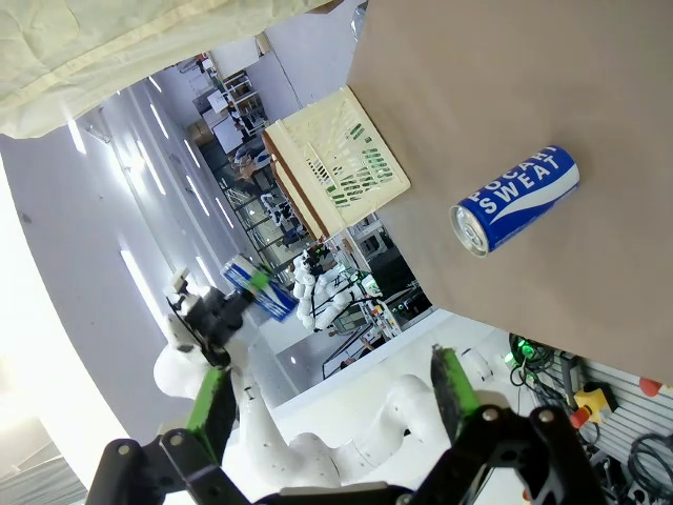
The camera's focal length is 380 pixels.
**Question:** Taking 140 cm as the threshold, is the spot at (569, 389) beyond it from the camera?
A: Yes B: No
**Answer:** B

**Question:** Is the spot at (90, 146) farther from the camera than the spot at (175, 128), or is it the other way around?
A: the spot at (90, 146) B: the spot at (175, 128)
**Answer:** B

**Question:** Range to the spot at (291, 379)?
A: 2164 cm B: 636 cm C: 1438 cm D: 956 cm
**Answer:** B

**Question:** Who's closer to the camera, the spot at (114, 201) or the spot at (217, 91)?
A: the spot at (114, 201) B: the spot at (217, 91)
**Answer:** A

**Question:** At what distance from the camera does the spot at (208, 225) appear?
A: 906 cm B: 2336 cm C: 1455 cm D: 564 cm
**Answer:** D

